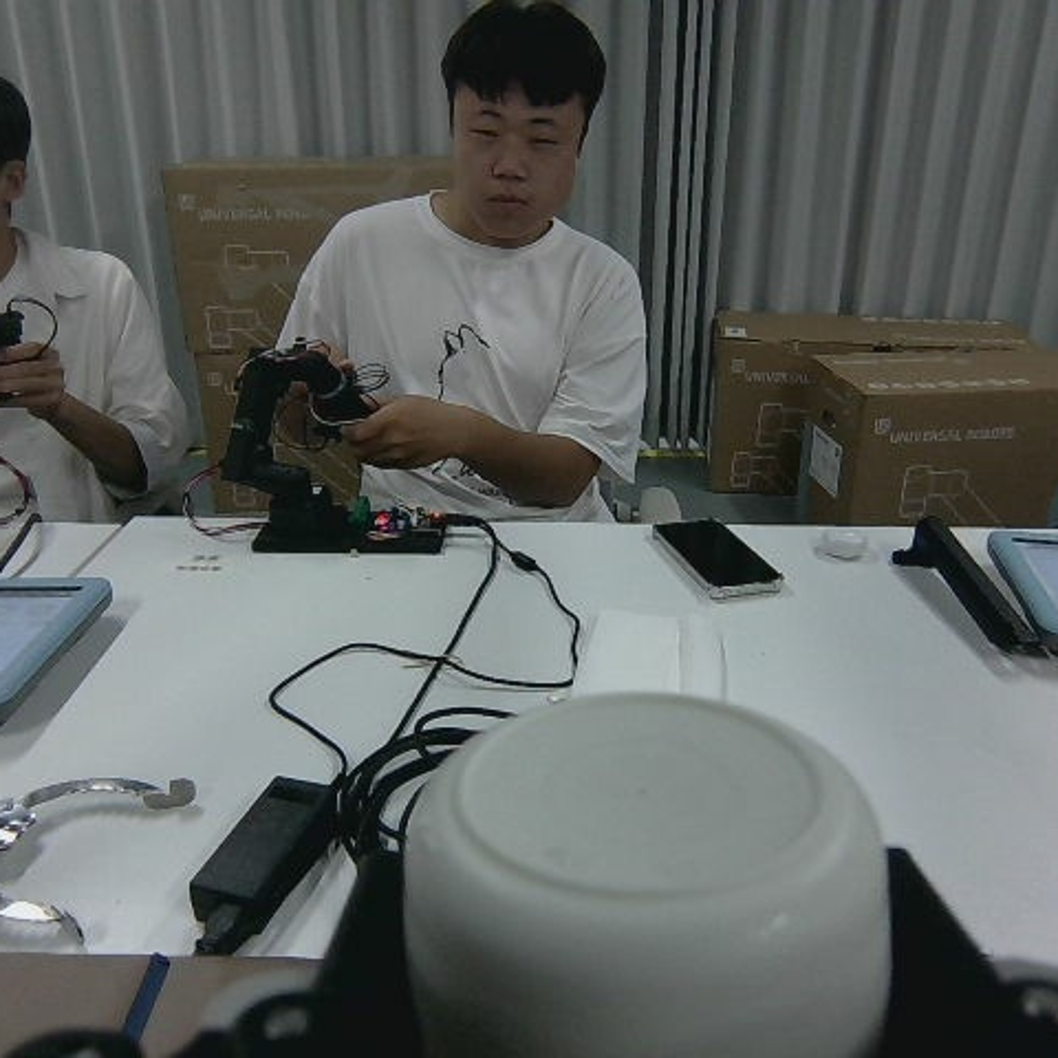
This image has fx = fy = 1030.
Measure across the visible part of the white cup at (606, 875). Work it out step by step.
Actual span ~ 5.7 cm
Opposite edges: (406, 875), (884, 875)
Apparent span = 884 - 406 = 478 px
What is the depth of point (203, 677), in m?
0.854
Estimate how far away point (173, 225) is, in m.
2.658
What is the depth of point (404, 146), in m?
3.010
